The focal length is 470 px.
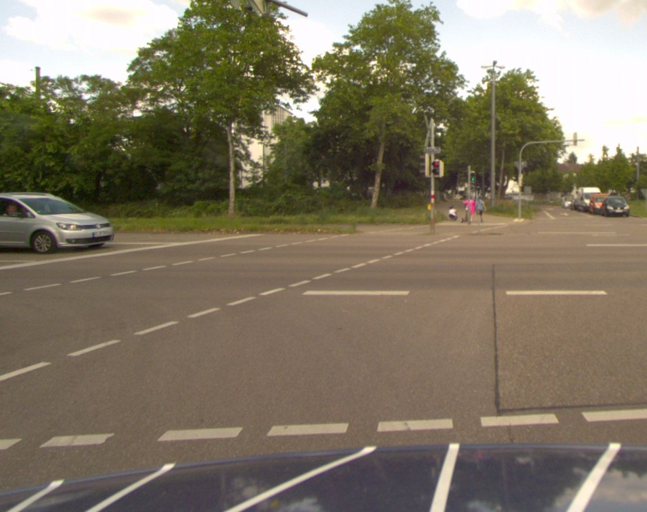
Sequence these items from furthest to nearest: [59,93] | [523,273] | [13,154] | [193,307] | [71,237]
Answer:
[59,93]
[13,154]
[71,237]
[523,273]
[193,307]

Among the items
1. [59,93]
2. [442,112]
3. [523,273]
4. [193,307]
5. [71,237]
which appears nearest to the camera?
[193,307]

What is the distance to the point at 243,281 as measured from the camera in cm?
1003

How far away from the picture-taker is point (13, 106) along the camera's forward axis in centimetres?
3666

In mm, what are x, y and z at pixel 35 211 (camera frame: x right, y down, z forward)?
(-7820, -1393, 16389)

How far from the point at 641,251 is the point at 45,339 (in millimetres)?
12596

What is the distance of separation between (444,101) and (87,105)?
23750mm

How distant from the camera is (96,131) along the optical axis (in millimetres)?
33176

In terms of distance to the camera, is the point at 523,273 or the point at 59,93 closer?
the point at 523,273

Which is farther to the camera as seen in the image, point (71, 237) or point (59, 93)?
point (59, 93)

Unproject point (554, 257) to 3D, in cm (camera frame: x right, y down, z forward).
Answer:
(578, 11, 1096)

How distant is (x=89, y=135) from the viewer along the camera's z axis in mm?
38227

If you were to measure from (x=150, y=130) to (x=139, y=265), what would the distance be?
2659cm

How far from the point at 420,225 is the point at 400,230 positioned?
4150 mm

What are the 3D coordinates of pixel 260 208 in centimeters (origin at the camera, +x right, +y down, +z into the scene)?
(-383, -339, 3505)

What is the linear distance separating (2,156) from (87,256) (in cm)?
2376

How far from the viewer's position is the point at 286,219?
102ft

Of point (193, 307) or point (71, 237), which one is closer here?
point (193, 307)

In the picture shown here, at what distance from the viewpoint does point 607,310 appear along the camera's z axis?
19.2ft

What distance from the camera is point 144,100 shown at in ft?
113

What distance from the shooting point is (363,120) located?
30.8m

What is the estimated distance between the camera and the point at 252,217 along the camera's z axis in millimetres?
32818

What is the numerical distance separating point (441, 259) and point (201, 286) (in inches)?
209
